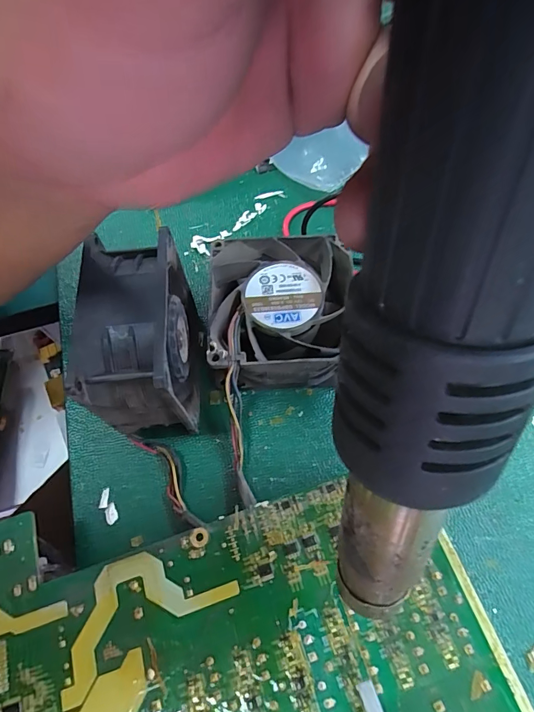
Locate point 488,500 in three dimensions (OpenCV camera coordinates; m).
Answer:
(0.113, 0.074, 0.209)

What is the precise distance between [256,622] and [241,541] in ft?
0.098

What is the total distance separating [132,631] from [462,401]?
0.537ft

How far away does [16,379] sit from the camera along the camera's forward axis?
0.830 meters

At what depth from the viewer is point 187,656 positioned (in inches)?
6.15

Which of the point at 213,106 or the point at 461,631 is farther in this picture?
the point at 461,631

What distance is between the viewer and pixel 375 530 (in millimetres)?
97

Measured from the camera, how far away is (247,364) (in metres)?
0.204

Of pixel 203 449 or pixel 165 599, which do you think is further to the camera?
pixel 203 449

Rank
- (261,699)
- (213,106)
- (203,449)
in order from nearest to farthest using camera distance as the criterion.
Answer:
(213,106), (261,699), (203,449)

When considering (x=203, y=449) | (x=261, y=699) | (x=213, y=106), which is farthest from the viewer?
(x=203, y=449)

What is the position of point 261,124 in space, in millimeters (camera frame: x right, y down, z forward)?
(-1, -50, 88)

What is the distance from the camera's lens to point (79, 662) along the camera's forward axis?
157mm

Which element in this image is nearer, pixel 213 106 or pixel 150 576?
pixel 213 106

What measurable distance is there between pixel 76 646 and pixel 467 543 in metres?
0.179

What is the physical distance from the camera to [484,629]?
0.157 meters

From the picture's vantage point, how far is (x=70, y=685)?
0.505 feet

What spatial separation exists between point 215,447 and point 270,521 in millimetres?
60

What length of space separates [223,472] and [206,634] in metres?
0.075

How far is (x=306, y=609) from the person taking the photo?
16.2cm

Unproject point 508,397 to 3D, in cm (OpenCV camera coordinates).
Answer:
(3.6, 0.6, 6.1)

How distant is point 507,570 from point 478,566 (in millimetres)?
14

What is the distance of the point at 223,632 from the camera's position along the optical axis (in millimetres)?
160
